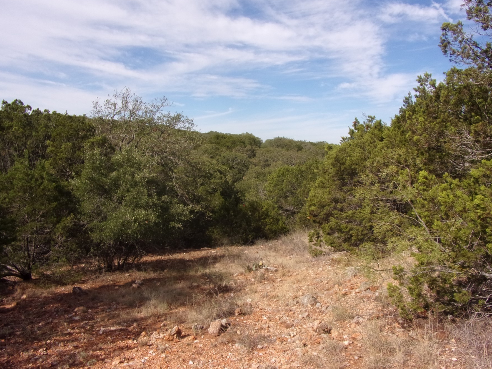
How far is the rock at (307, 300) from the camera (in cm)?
585.0
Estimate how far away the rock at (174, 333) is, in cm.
445.0
